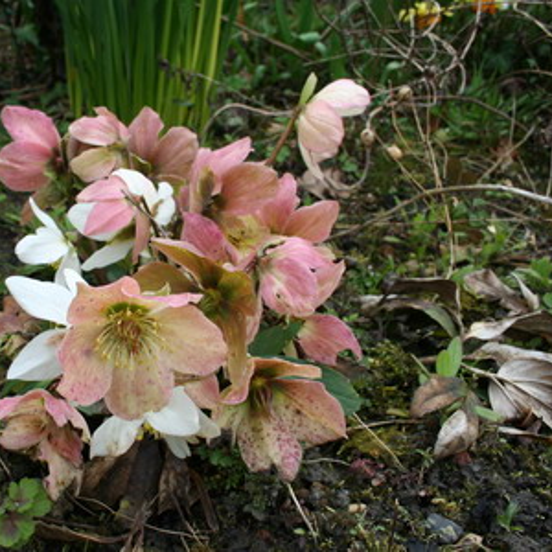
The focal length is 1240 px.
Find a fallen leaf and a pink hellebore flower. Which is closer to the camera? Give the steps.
Fallen leaf: pixel (521, 324), depth ≈ 79.9 cm
Pink hellebore flower: pixel (135, 346), depth ≈ 60.1 cm
Depths: 60.1 < 79.9
Closer to the camera: pink hellebore flower
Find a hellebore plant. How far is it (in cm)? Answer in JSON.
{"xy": [173, 291], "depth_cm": 63.2}
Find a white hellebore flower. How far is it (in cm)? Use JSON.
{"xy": [161, 422], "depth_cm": 63.6}
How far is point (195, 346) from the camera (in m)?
0.593
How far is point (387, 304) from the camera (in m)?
0.838
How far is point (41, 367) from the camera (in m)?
0.630
